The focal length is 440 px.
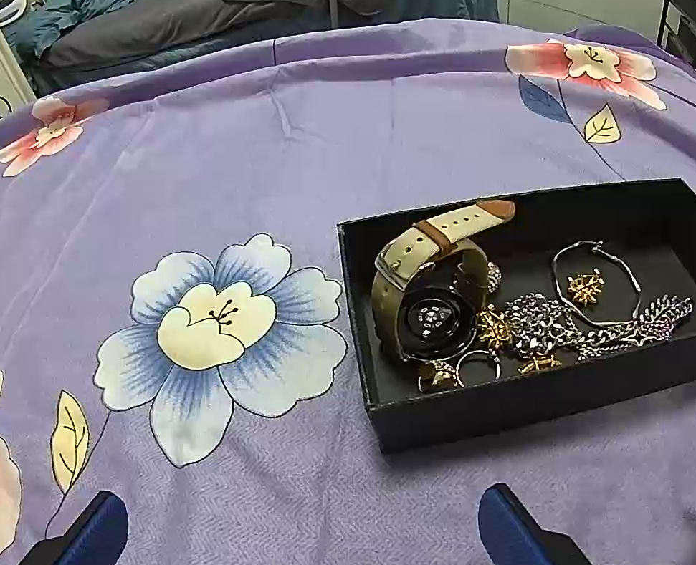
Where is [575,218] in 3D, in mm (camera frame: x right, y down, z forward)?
(115, -37, 201)

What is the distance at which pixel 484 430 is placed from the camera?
156 mm

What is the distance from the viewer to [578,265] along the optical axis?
0.207 meters

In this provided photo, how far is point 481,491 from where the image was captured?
0.144m

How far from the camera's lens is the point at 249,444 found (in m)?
0.171

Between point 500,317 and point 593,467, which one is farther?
point 500,317

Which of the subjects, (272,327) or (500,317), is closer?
(500,317)

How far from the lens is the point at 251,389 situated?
18.9 cm

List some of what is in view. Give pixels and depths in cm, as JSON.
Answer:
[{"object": "gold charm", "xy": [588, 288], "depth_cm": 19.4}, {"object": "purple cloth", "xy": [197, 155], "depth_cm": 33.8}, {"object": "shallow black box", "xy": [577, 402], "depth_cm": 15.0}, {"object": "watch", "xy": [430, 313], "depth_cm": 19.3}]

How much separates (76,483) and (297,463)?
0.110m

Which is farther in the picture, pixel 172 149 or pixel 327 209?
pixel 172 149

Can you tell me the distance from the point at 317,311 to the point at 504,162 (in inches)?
6.42

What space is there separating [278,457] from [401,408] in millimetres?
62

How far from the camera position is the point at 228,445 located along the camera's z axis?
17.1 cm

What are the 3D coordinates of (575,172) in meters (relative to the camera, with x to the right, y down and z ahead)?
(0.150, -0.078, 0.258)

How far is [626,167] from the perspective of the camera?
25.2 cm

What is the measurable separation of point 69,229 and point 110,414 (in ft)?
0.626

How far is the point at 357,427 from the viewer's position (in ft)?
0.563
